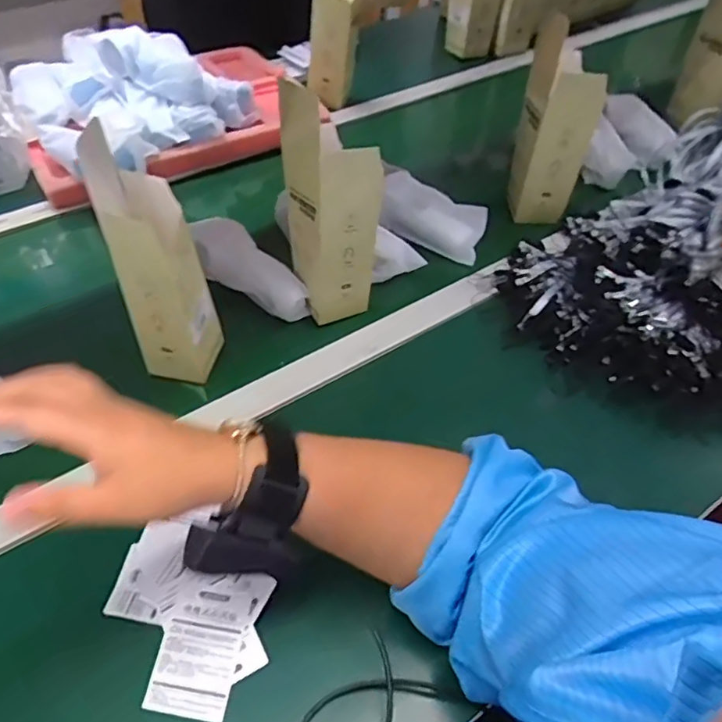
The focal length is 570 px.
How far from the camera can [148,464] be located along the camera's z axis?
29.8 centimetres

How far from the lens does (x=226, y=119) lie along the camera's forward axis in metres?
0.867

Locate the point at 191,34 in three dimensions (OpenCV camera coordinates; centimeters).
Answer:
(-33.7, -64.8, 113.7)

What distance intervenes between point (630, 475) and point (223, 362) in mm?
497

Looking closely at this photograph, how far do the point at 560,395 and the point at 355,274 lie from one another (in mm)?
242

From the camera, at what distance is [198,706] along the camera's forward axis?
37.0 cm

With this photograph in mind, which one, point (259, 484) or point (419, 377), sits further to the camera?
point (419, 377)

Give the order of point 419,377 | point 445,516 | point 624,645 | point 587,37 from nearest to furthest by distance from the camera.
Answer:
1. point 624,645
2. point 445,516
3. point 419,377
4. point 587,37

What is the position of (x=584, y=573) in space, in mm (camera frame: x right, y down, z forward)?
(109, 104, 280)

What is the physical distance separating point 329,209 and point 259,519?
1.028 ft

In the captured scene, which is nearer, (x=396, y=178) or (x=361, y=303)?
(x=361, y=303)

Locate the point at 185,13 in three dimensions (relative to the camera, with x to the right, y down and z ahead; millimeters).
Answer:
(-345, -681, 1122)

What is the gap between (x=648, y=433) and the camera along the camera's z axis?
54.7 centimetres

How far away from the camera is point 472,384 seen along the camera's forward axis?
65.8cm

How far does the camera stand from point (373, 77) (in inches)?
65.98

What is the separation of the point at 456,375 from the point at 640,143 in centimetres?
50.8

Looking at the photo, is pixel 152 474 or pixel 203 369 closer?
pixel 152 474

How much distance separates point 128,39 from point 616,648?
950 mm

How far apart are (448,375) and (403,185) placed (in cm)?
25.2

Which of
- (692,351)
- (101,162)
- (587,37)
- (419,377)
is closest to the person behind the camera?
(101,162)

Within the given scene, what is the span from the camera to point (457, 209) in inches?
28.41

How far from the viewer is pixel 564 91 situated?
2.132 ft

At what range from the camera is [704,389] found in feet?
1.786
